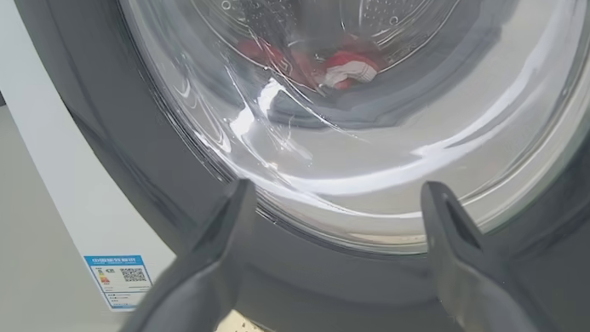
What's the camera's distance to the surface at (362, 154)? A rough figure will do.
Roughly 40 centimeters
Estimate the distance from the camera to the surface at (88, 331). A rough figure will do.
Roughly 57 centimeters
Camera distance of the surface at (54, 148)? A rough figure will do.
Roughly 39 centimeters
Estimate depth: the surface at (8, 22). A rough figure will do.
Roughly 31 centimeters
